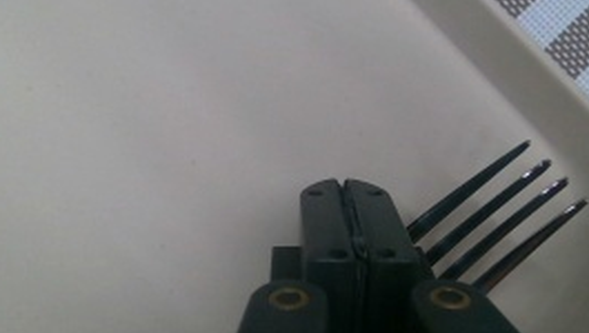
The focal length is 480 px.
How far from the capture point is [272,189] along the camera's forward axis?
0.116 meters

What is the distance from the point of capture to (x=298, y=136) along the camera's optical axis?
0.120 metres

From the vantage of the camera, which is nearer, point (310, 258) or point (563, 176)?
point (310, 258)

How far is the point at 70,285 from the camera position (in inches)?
4.25

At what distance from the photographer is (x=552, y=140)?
0.121m

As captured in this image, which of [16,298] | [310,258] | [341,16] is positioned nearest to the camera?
[310,258]

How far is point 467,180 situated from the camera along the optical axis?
0.120 meters

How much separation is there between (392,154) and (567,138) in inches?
1.70

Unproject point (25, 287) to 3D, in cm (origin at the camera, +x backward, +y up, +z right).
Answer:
(-10.7, -2.7, -6.1)

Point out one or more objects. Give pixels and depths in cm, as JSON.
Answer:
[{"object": "tines", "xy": [490, 238], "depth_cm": 11.5}]

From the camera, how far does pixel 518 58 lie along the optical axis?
0.118 meters

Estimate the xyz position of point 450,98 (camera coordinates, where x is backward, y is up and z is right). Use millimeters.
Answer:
(-125, 17, 40)

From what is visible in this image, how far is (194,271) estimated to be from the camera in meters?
0.111

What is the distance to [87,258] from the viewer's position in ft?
0.359

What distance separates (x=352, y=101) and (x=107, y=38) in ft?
0.207

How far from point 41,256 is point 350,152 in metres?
0.076

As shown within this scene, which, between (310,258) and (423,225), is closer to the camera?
(310,258)

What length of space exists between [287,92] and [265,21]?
0.066ft
